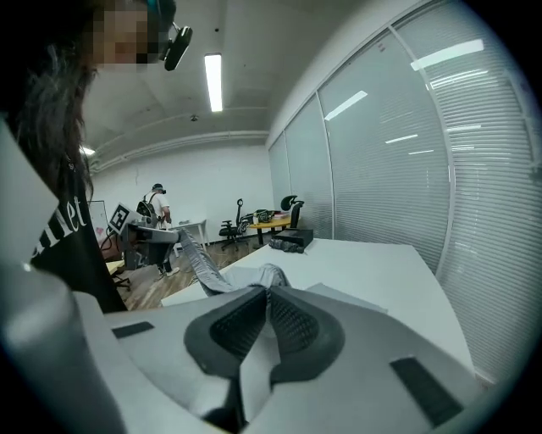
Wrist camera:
### Compare the depth of the spot at pixel (258, 191) and the spot at pixel (334, 130). Which is farther?
the spot at pixel (258, 191)

### Does the spot at pixel (223, 155) or the spot at pixel (334, 287) sit farther from the camera?
the spot at pixel (223, 155)

### What's the depth to the spot at pixel (185, 126)?
2.42 m

### Is the spot at pixel (224, 137) less than 3.8 m from the camera?
yes

### The spot at pixel (229, 186) is how far from the camera?
3.12 m

### Checking: how far is the spot at pixel (334, 130) from the spot at pixel (223, 155)?
2.75 m

### Between the spot at pixel (258, 191) and the spot at pixel (334, 287), what's the distance?
3.11 m

### The spot at pixel (229, 186) is how far from the spot at pixel (185, 126)?
1.93 m

